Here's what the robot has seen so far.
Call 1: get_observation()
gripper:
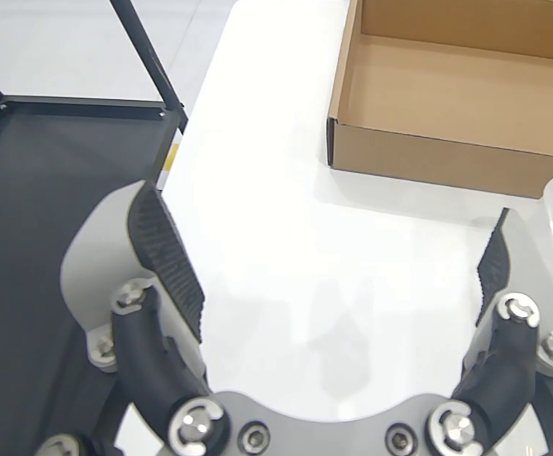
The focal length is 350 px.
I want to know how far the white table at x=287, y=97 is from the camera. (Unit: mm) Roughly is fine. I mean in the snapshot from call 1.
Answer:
roughly 364 millimeters
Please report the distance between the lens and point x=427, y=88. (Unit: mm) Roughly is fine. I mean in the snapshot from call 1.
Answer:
roughly 358 millimeters
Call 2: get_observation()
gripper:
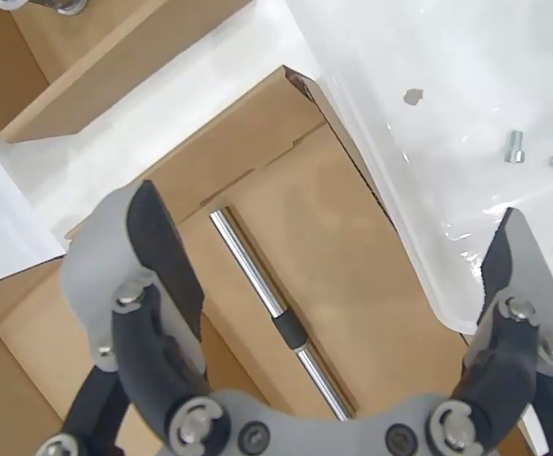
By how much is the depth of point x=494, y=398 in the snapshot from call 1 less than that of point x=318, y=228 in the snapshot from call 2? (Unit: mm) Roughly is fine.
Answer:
219 millimeters
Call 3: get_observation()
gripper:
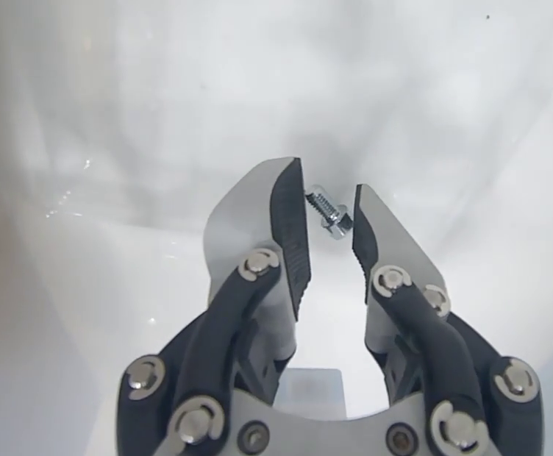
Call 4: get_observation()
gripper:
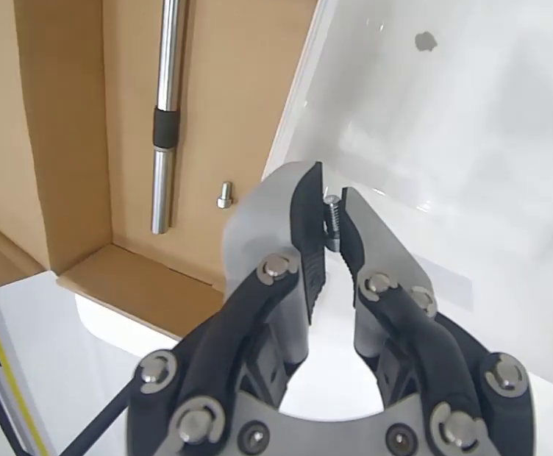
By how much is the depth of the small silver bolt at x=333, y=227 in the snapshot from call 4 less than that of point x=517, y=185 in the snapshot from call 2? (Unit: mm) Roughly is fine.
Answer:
103 millimeters
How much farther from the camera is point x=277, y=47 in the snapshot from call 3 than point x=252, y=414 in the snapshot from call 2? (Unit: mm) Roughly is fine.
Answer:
42 millimeters
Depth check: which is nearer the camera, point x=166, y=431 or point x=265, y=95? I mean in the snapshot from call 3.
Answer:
point x=166, y=431
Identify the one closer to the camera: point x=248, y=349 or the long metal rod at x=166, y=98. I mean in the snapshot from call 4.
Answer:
point x=248, y=349
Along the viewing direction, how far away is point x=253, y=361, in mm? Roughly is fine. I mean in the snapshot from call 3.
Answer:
roughly 85 millimeters
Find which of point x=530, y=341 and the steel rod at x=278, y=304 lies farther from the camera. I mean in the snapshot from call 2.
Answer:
the steel rod at x=278, y=304
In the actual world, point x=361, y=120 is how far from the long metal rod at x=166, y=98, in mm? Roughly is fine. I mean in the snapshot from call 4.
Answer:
roughly 154 millimeters
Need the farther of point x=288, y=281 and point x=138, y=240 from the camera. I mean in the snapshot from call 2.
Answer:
point x=288, y=281
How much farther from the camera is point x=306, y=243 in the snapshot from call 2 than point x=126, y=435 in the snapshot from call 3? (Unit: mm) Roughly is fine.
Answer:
221 millimeters
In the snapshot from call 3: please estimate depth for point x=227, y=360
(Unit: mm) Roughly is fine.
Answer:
roughly 75 millimeters
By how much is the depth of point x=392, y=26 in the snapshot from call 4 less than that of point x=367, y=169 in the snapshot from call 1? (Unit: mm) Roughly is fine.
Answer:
105 millimeters
